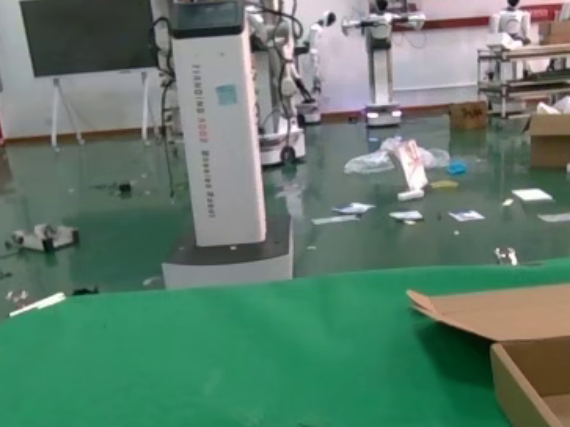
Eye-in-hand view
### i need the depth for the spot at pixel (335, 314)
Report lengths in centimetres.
roughly 71.7 centimetres

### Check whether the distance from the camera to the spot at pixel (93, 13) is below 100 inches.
no

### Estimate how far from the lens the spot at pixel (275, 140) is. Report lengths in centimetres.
roughly 495.8 centimetres

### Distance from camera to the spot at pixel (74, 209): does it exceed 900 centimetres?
no

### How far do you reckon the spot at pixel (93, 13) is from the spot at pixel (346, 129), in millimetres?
roughly 2763 millimetres

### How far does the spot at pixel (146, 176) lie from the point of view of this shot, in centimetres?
roughly 513.2 centimetres

